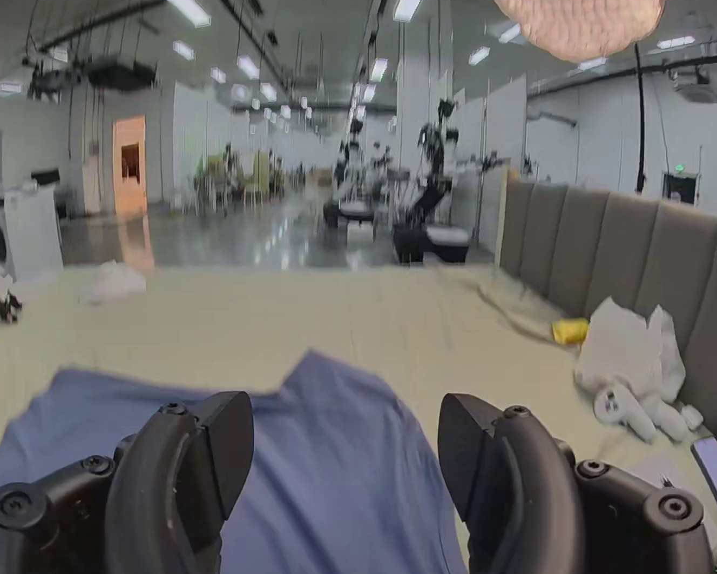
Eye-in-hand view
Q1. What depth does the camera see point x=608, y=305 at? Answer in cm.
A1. It's 52.4 cm away.

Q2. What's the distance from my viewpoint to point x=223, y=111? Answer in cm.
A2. The depth is 588.3 cm.

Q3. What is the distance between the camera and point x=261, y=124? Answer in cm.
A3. Point x=261, y=124 sits about 611.1 cm away.

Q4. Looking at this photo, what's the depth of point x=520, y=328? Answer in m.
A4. 0.677 m, roughly.

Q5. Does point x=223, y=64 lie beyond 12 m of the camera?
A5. No.

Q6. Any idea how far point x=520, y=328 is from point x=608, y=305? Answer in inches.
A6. ~8.8 in

